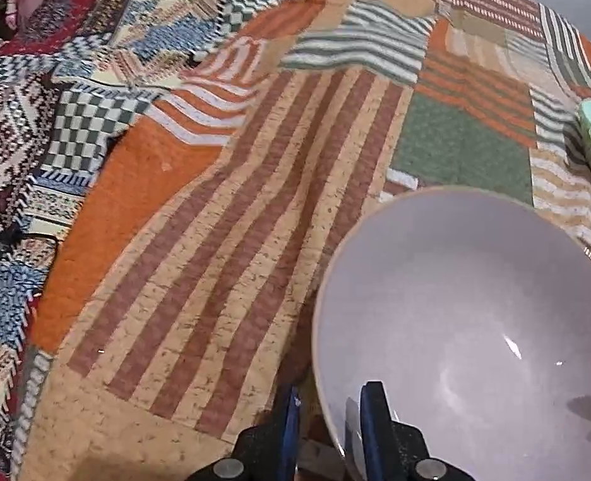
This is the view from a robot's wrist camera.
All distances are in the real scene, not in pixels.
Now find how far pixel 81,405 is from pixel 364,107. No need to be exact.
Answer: 25 centimeters.
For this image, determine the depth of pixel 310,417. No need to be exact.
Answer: 14 centimeters.
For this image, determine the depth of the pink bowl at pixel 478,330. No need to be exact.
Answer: 15 centimeters.
